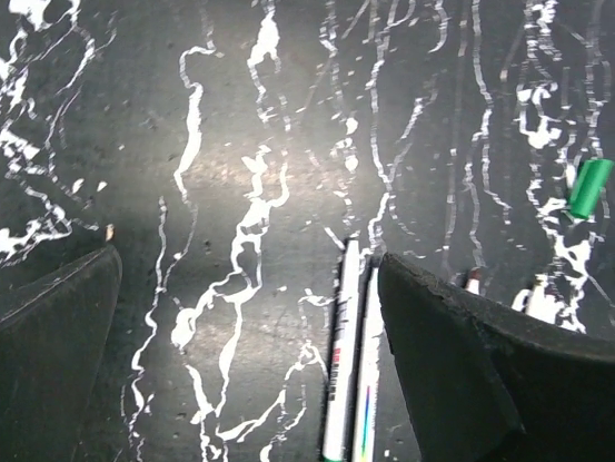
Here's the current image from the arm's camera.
Suppose the camera faces due south. Is the white pen near (346, 314) on the east or west side of the green cap near (594, 173)?
(A) east
(B) west
A
If objects in the photo were listed from top to bottom, which of the green cap near (594, 173) or the white pen near (346, 314) would come earlier?
(A) the green cap
(B) the white pen
A
